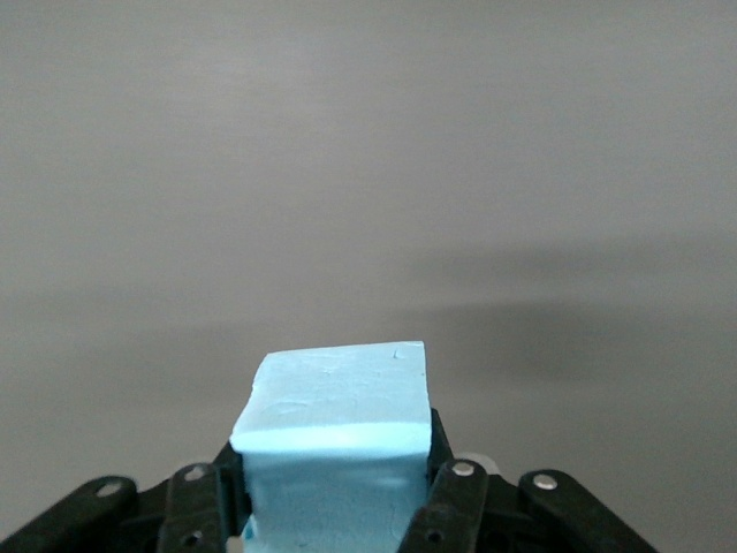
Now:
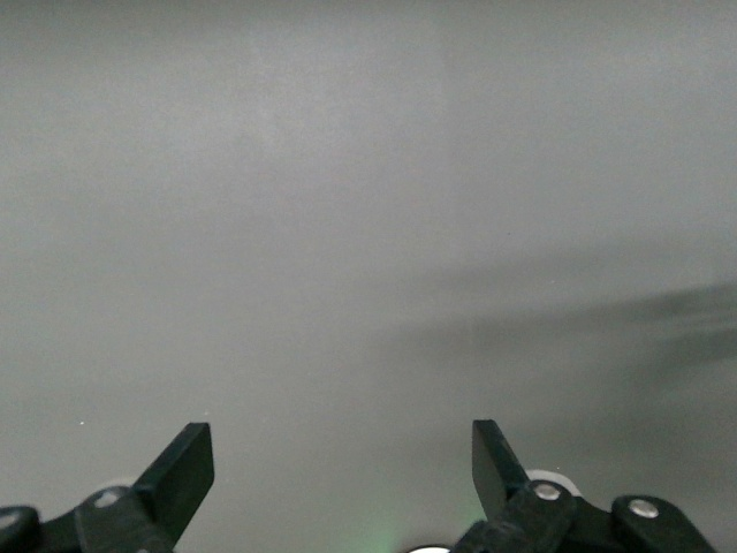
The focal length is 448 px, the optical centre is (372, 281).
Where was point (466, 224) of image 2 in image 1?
[278, 257]
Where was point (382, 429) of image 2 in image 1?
hidden
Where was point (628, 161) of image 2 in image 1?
[503, 187]
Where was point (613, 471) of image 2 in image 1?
out of view
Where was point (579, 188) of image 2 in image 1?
[434, 219]
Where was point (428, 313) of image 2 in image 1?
[231, 372]
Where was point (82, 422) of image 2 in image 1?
out of view
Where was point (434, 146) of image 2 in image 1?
[230, 146]
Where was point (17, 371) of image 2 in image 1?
out of view
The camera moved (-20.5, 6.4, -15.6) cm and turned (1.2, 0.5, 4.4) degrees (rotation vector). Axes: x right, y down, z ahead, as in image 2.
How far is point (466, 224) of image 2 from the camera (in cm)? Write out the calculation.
Same point in image 1: (278, 257)
Lens distortion: small
Corrected for the turn = (278, 257) rotated by (-1.2, -0.5, -4.4) degrees = (273, 274)
Parallax in x = 273 − 466 = -193 px
Pixels from centre = 273 − 372 = -99 px
Depth = (focal length × move right − pixels from centre × move ahead) ÷ parallax = (448 × (-20.5) − (-99) × (-15.6)) ÷ (-193) = (-9184 − 1544.4) ÷ (-193) = -10728.4 ÷ (-193) = 55.6 cm
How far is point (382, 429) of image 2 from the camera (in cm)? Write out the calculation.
Same point in image 1: hidden, so can't triangulate
Depth ≈ 62.3 cm
